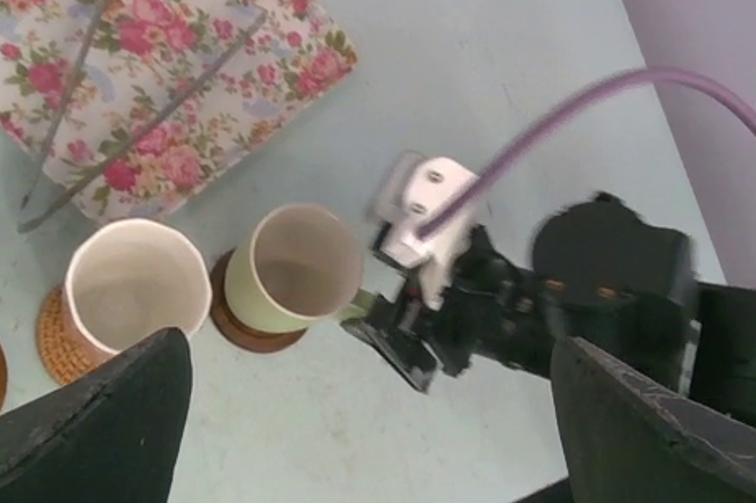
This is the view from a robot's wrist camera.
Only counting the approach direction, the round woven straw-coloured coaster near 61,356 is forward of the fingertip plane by 18.1cm.
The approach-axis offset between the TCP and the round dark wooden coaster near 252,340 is 22.5cm.
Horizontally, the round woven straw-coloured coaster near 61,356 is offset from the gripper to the left.
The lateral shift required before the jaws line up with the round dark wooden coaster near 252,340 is 9.4cm to the left.
